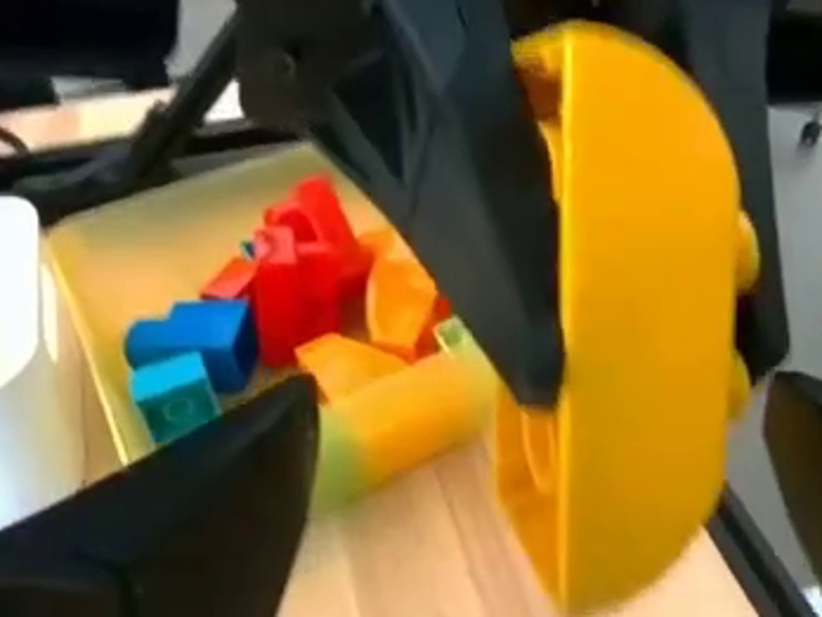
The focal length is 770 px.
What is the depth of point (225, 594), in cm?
7.7
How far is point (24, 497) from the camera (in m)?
0.303
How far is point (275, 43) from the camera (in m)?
0.115
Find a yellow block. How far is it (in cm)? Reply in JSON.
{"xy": [610, 462], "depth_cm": 8.1}
